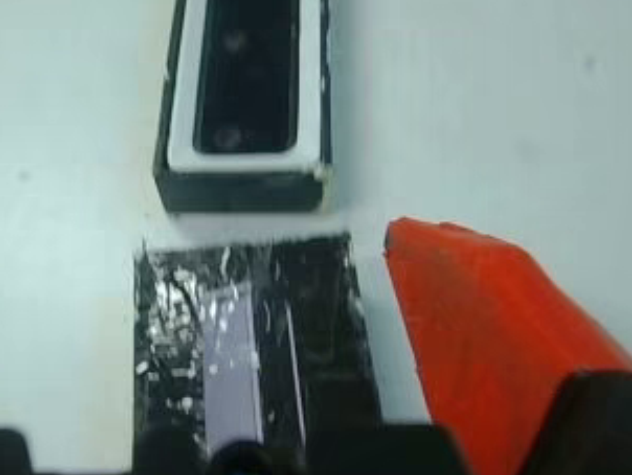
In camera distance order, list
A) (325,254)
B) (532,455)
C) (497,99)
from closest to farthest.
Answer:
(532,455) → (325,254) → (497,99)

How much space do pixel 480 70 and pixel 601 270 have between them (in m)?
0.077

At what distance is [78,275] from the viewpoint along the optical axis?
0.605 feet

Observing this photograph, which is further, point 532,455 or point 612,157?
point 612,157

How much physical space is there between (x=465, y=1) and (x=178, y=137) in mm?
121

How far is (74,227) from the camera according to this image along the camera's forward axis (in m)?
0.194

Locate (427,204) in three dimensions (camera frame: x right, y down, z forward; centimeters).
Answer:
(3.2, -0.9, 19.9)

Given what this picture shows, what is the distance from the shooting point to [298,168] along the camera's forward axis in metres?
0.176

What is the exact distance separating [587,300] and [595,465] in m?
0.112

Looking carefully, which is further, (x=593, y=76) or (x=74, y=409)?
(x=593, y=76)

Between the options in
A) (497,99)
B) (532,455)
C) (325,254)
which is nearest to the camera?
(532,455)

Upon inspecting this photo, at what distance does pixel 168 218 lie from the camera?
0.640 feet

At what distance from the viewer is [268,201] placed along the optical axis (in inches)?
7.37

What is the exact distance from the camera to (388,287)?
0.612 feet

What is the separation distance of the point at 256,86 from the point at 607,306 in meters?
0.111

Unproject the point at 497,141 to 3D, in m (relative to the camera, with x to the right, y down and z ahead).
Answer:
(0.053, -0.028, 0.211)

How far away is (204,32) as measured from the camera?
0.652ft

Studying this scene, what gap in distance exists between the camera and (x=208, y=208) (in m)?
0.189

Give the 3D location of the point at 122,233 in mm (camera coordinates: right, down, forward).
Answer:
(-60, -2, 192)

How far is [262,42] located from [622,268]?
0.117m

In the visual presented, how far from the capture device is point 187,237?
0.628 feet

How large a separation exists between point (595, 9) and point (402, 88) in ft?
0.229

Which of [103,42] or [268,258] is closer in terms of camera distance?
[268,258]
